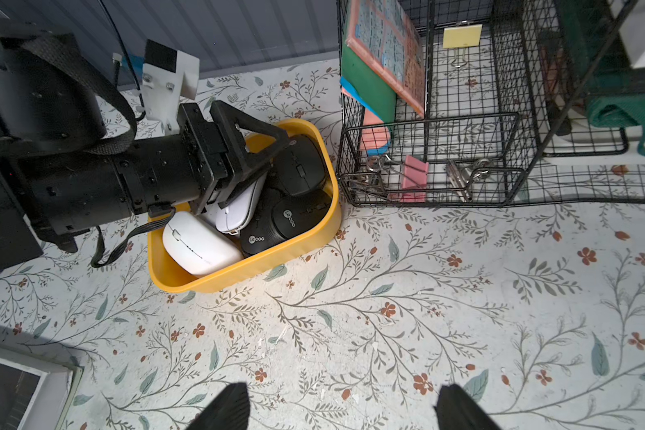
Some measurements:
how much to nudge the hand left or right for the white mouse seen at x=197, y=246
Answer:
left 0.184m
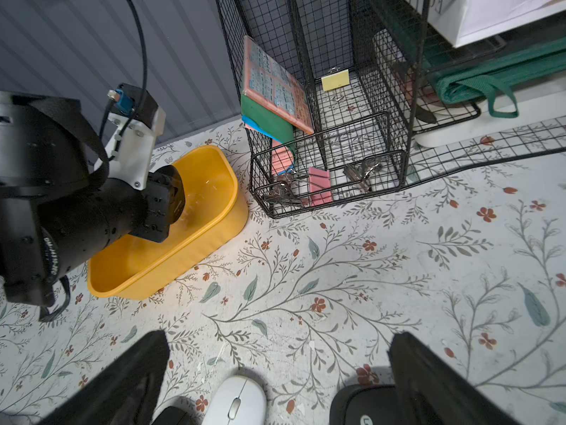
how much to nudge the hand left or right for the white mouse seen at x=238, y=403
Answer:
left 0.043m
